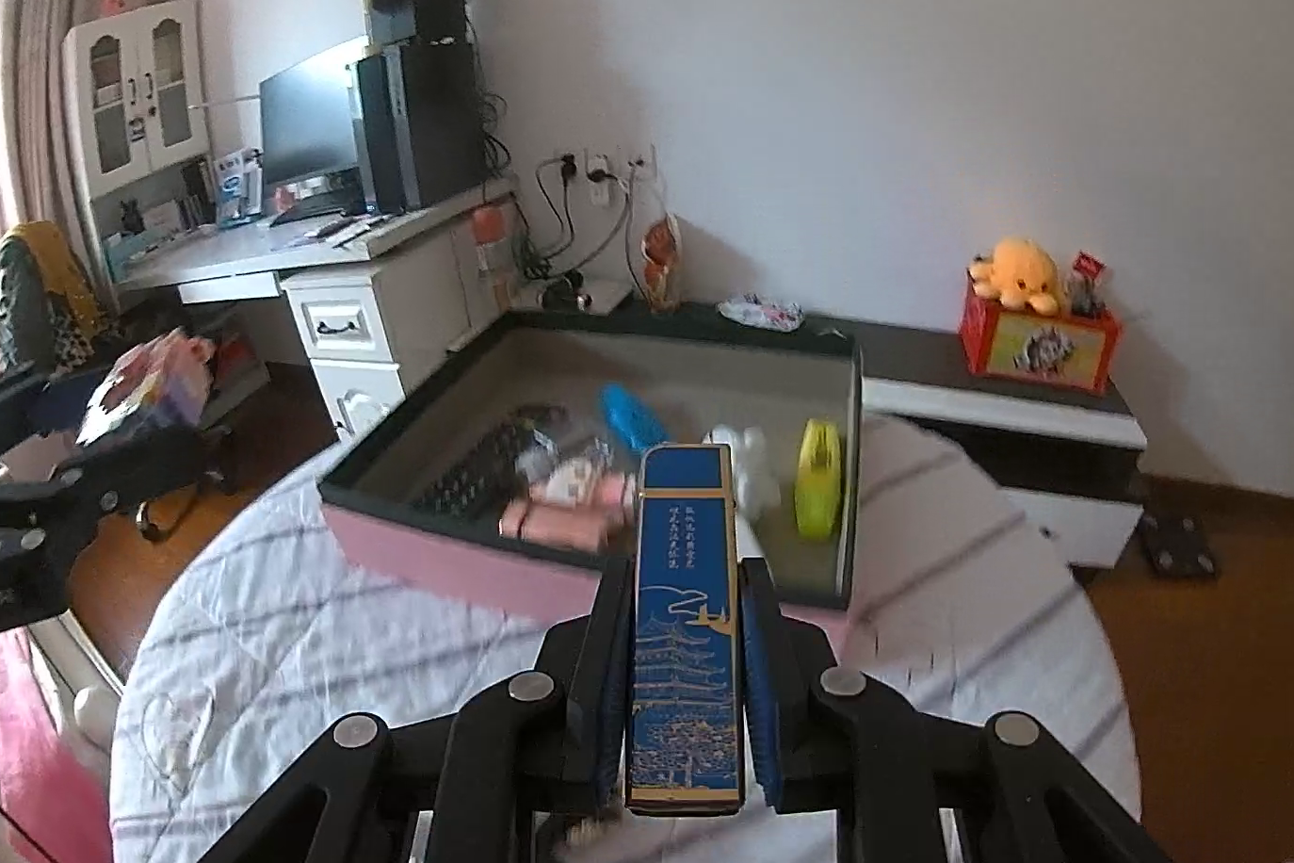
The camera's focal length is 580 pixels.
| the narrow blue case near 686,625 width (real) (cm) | 1.8 |
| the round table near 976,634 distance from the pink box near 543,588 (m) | 0.206 |
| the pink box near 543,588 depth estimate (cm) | 24.9 |
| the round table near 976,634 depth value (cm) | 24.2 |
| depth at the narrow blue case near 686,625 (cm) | 9.6 |
